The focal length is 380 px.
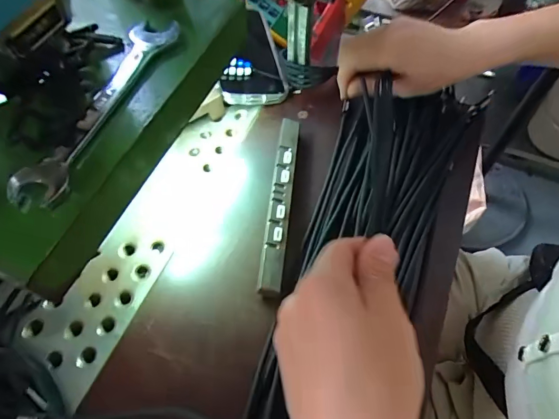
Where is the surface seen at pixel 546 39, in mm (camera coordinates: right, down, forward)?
(239, -153, 341)

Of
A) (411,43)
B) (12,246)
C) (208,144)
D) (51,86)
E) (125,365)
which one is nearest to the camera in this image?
(12,246)

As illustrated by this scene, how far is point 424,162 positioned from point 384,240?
180 mm

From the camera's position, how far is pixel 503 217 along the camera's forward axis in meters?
1.34

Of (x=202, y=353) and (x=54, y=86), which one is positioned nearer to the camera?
(x=54, y=86)

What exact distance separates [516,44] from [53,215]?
39.5 centimetres

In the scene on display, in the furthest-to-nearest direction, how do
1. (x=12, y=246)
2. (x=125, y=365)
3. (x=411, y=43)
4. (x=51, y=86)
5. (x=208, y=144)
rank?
(x=208, y=144) → (x=411, y=43) → (x=125, y=365) → (x=51, y=86) → (x=12, y=246)

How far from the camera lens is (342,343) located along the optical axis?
0.17 m

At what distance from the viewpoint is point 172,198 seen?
0.37 m

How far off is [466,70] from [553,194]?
131.4 centimetres

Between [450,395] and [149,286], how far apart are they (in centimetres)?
34.6

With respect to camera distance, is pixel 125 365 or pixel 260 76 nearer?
pixel 125 365

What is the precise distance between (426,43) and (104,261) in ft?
1.12

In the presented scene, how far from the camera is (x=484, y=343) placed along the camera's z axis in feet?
1.29

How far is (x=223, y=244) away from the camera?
33.6 centimetres

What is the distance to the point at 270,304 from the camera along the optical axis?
1.012 ft

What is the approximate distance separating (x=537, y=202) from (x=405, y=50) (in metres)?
1.31

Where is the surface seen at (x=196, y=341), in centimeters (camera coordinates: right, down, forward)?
(-6.5, 10.4, 29.8)

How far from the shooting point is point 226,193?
1.213ft

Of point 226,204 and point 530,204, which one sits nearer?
point 226,204

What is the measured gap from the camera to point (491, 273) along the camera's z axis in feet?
1.52

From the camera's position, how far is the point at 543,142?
137.1 centimetres

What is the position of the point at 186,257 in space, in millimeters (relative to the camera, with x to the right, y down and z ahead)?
(-82, 42, 334)
